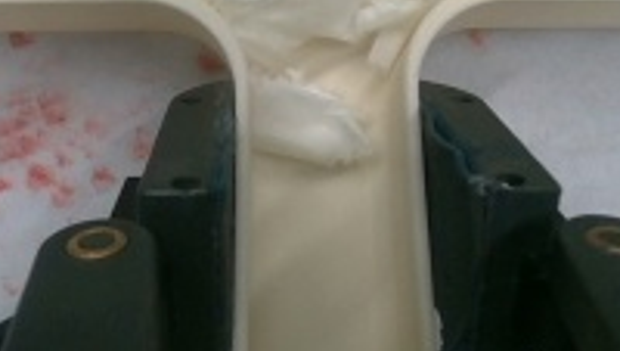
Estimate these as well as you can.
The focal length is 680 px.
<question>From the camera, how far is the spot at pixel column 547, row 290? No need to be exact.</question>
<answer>7 centimeters</answer>
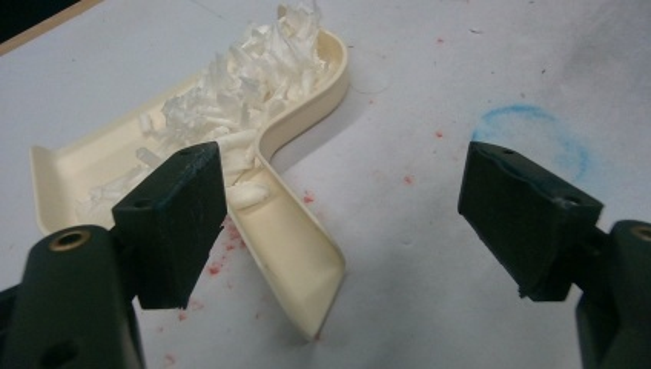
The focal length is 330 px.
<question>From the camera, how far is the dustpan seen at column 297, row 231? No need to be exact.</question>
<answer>15 centimeters</answer>
